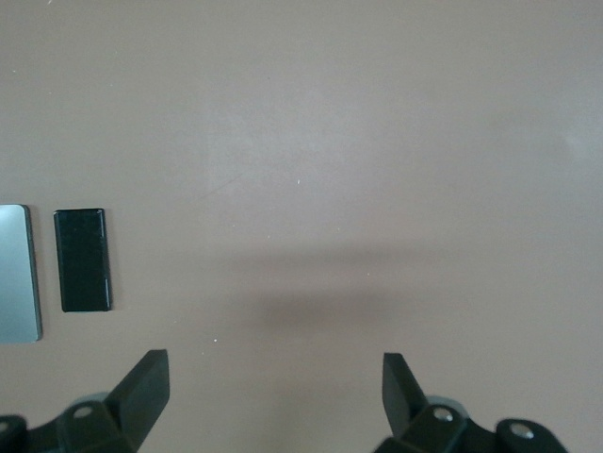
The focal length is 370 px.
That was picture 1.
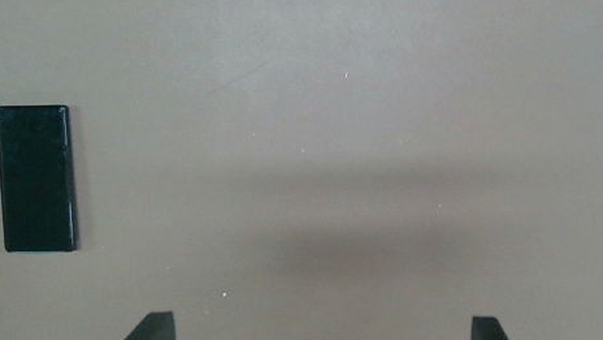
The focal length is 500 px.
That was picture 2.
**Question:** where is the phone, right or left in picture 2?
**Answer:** Left

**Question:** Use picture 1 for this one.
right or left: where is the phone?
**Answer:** Left

